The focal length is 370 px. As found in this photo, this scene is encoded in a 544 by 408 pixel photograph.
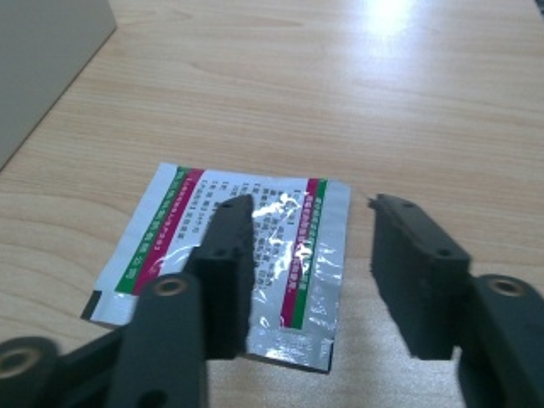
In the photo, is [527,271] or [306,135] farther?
[306,135]

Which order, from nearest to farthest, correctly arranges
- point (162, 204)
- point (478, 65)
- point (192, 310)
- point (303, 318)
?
1. point (192, 310)
2. point (303, 318)
3. point (162, 204)
4. point (478, 65)

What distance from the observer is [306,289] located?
124 millimetres

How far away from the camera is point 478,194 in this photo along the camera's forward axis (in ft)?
0.50

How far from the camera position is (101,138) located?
0.18 m

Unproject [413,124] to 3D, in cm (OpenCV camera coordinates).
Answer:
(6.9, -3.8, 17.6)

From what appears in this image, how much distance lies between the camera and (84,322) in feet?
0.41

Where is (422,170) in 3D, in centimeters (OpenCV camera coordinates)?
(6.6, -1.5, 16.0)

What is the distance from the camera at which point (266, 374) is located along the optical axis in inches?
4.53

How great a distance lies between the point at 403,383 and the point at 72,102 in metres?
0.20

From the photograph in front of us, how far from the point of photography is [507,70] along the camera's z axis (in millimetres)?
199

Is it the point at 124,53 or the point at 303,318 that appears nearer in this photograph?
the point at 303,318

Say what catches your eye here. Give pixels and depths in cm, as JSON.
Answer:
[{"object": "tabletop", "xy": [451, 109], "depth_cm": 18.2}]

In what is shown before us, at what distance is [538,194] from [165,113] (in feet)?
0.57

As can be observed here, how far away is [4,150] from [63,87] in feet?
0.16

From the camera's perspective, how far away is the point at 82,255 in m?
0.14

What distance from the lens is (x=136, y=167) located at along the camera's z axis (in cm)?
16.6
